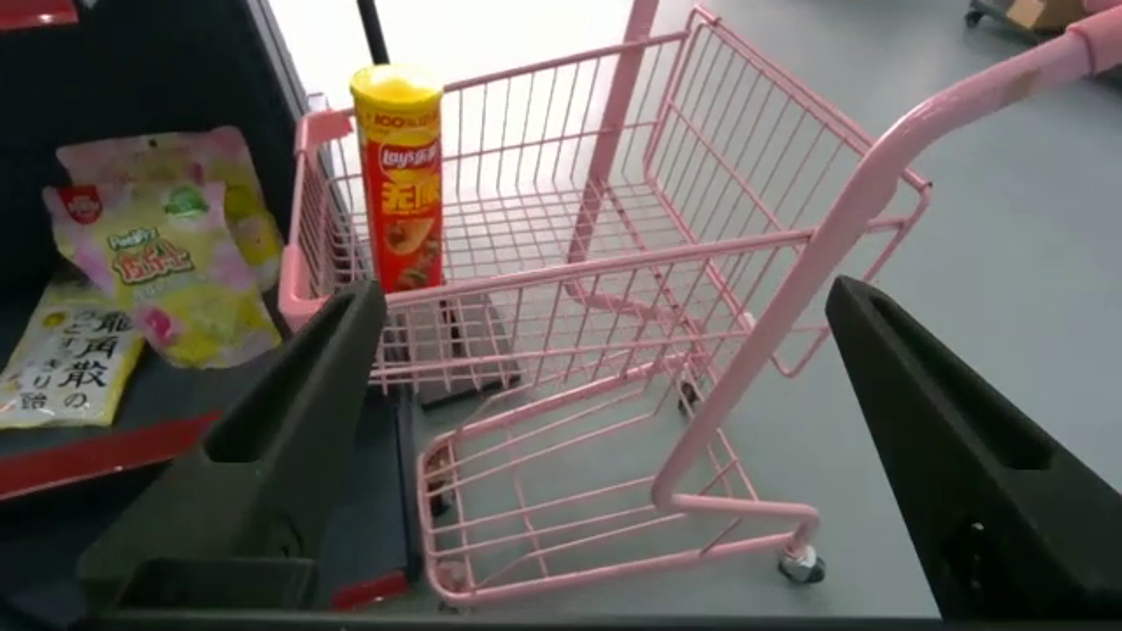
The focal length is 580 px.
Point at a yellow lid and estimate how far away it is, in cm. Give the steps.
Position in the image: (397, 85)
Endpoints: (351, 80), (442, 89)
Size in pixels = sqrt((442 - 351)^2 + (89 - 80)^2) = 91 px
True size: about 6.5 cm
Distance from the camera = focal length * true size / size in pixels = 580 * 6.5 / 91 = 41.4 cm
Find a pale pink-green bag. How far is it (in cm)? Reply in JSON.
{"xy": [167, 246], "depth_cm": 55.5}
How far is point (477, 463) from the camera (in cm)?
106.6
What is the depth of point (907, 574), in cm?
98.4
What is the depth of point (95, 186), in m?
0.55
